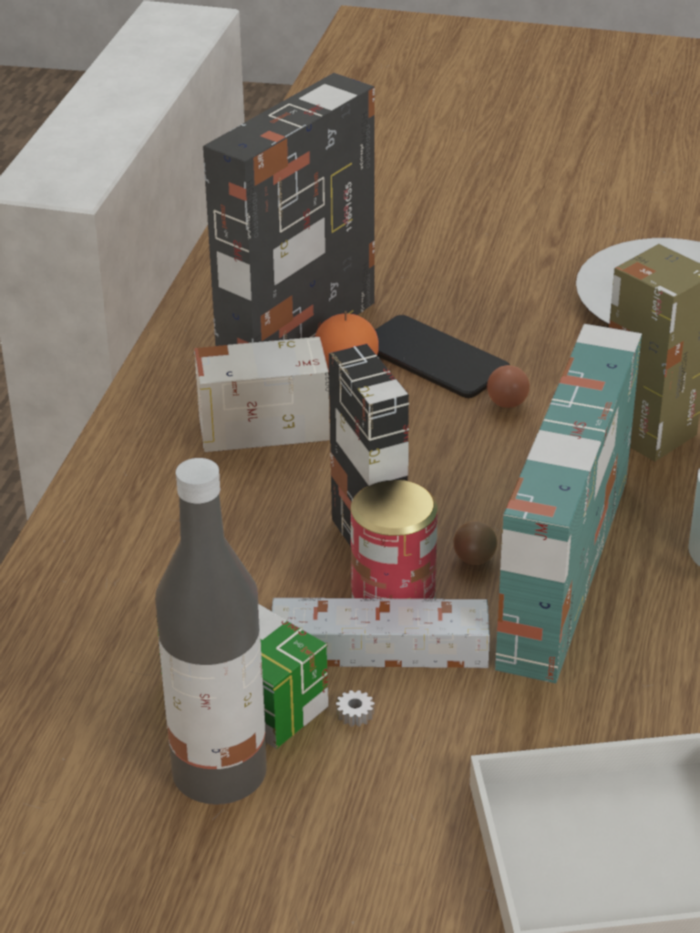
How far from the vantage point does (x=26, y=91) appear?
454.2 cm

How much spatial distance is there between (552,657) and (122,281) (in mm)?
1313

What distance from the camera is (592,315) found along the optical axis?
2009 millimetres

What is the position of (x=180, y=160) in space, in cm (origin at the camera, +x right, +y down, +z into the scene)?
(-26.3, -47.2, 286.1)

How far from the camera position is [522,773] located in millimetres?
1461

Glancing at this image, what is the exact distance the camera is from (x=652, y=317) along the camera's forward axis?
1.717m

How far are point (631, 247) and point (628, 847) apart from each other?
2.854ft

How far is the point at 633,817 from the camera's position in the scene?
1.435 m

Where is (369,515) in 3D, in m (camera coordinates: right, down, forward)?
(0.017, 0.041, 1.564)

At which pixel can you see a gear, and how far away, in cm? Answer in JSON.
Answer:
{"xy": [357, 713], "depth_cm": 151.5}

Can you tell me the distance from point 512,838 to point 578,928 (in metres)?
0.119

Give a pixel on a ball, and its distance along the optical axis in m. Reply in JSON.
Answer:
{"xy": [508, 386], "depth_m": 1.845}

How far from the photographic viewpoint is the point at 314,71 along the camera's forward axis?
249.5 cm

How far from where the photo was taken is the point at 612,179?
2249 mm

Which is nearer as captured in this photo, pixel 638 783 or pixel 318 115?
pixel 638 783

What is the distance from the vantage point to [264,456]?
5.949ft

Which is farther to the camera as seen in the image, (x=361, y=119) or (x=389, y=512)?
(x=361, y=119)

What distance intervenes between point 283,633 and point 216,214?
498mm

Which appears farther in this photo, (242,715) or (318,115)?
(318,115)
